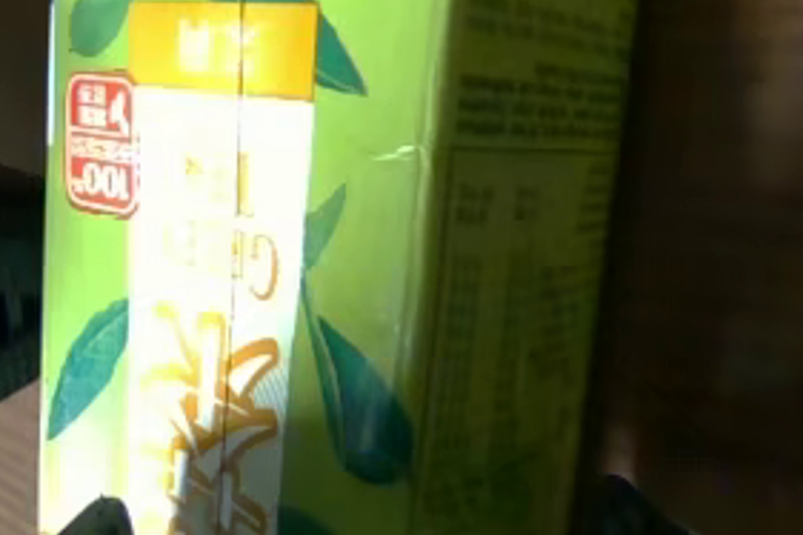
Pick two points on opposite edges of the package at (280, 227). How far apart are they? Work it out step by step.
Real size ≈ 6.1 cm
Endpoints: (46, 220), (600, 238)
Apparent size = √((600 - 46)² + (238 - 220)²) = 554 px
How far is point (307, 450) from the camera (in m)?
0.08
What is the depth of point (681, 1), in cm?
10.0
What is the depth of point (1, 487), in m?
0.19
